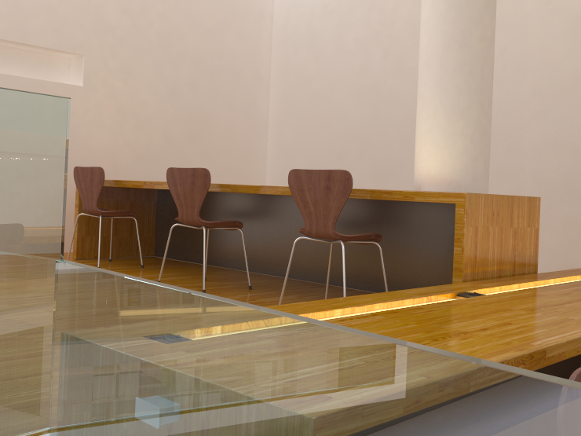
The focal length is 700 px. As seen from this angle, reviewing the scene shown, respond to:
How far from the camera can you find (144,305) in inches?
51.1

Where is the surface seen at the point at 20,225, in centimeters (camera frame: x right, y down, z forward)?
(-59, 2, 150)

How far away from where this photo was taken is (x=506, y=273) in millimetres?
3345

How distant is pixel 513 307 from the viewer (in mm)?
2359

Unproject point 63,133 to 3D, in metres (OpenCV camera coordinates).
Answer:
(-0.52, -0.19, 1.57)

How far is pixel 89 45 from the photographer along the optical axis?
5680 mm

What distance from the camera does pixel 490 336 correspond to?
6.02 feet

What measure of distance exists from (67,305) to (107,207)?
12.8 ft

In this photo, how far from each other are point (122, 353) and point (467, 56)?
3.14m

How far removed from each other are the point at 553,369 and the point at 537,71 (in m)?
2.63

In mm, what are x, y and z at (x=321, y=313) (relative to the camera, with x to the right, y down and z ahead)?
(90, 281, 2075)

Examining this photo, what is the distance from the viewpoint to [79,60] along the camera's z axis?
18.7 feet

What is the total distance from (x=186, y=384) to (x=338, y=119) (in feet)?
18.6

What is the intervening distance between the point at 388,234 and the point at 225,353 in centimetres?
311

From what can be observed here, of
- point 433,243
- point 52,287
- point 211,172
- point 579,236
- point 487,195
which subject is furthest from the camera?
point 211,172

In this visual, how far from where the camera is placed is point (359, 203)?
4294mm

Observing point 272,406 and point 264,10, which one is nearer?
point 272,406

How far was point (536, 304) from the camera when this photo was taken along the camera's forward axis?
2.46m

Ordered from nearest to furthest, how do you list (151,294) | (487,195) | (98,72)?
(151,294) < (487,195) < (98,72)

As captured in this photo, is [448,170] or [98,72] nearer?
[448,170]

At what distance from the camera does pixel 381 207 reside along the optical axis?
419cm

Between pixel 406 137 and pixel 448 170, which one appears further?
pixel 406 137

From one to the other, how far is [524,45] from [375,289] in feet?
8.30
